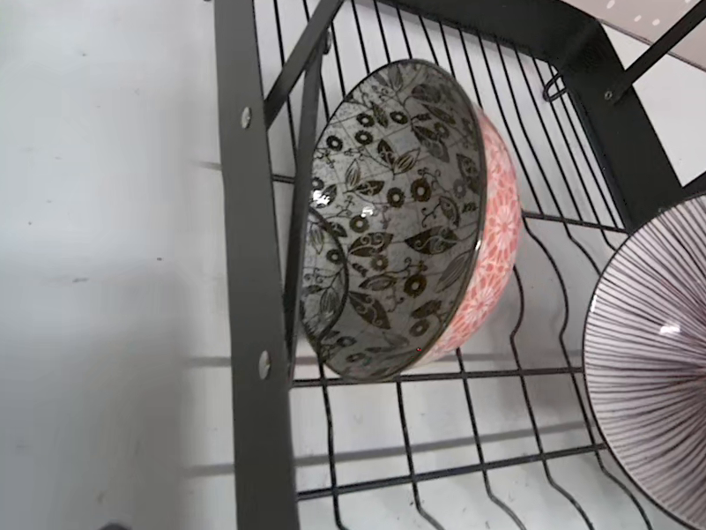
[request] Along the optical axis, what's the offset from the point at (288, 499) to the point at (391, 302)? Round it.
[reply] Approximately 4 in.
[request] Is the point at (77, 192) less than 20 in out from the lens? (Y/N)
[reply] Y.
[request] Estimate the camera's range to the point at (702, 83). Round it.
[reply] Approximately 26 in.
